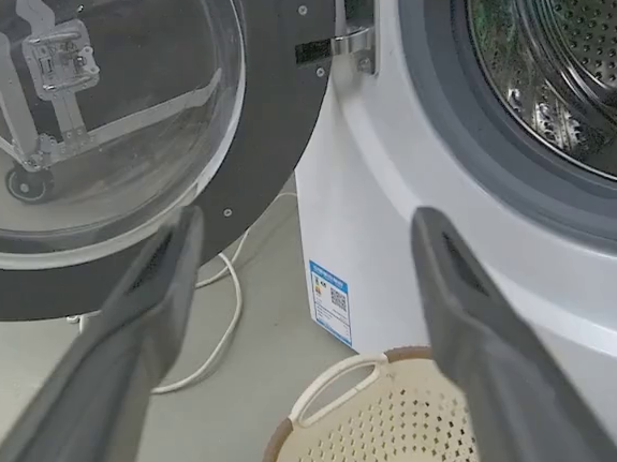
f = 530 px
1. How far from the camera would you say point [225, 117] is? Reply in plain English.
The camera sees point [225, 117] at a depth of 37.4 cm.
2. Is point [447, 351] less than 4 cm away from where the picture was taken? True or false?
False
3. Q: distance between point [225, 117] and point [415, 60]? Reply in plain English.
The direct distance between point [225, 117] and point [415, 60] works out to 17.8 cm.
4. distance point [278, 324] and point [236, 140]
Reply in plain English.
The Euclidean distance from point [278, 324] to point [236, 140] measures 41.5 cm.
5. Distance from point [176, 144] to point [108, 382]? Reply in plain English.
The real-world distance between point [108, 382] and point [176, 144] is approximately 31.9 cm.
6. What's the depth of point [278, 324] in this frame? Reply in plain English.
Measured from the camera, point [278, 324] is 80.1 cm away.
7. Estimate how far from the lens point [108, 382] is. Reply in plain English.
Point [108, 382] lies at roughly 7.3 cm from the camera.
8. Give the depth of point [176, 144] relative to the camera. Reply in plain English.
The camera depth at point [176, 144] is 37.3 cm.
